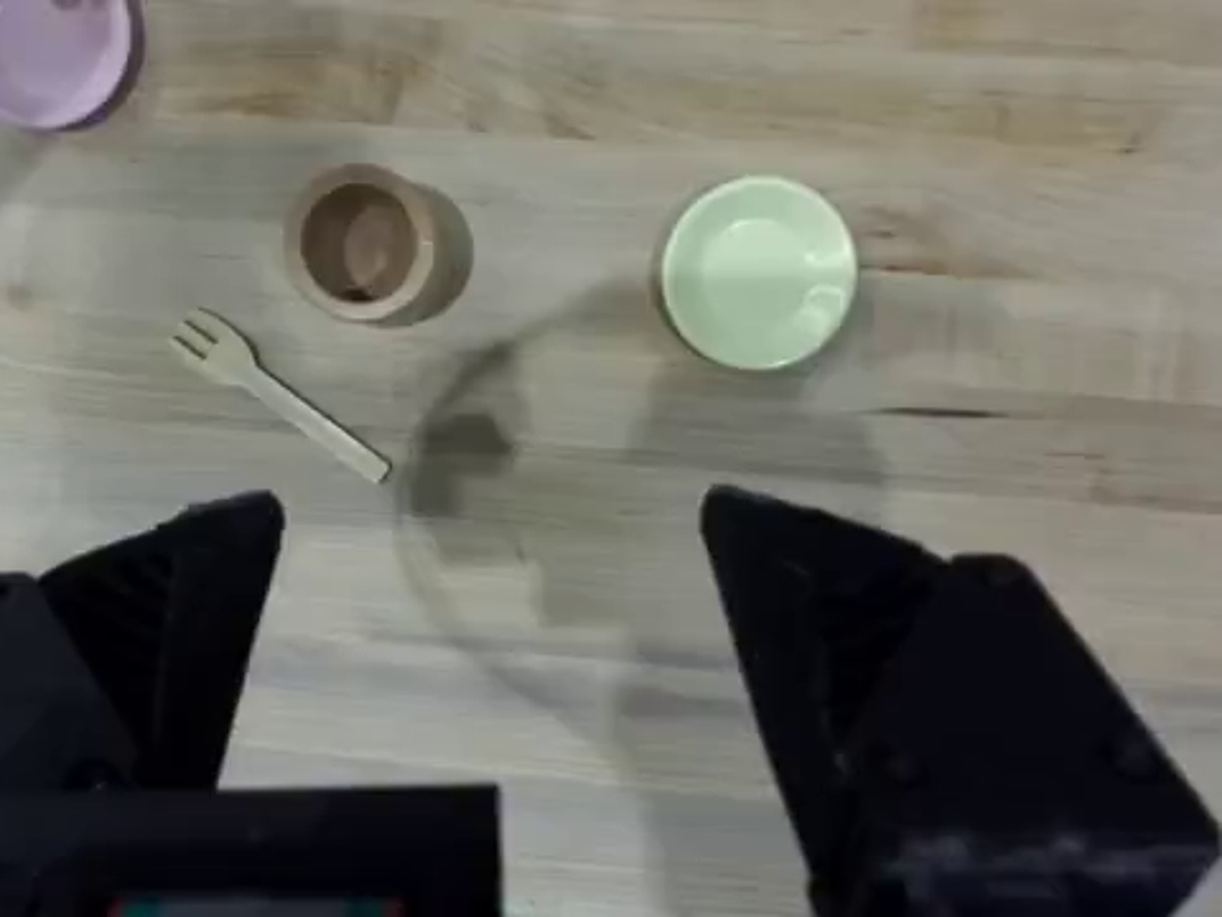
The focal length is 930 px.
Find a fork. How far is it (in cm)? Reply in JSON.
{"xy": [210, 345], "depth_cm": 41.4}
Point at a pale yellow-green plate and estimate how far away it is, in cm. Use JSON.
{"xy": [759, 263], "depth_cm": 39.3}
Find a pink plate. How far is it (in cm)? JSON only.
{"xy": [42, 49], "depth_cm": 39.9}
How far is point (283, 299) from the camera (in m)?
0.411
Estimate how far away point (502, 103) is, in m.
0.399
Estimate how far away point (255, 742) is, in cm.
42.9
